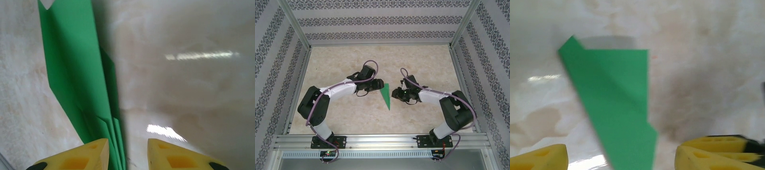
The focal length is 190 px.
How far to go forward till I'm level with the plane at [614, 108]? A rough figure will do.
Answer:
Looks like 8 centimetres.
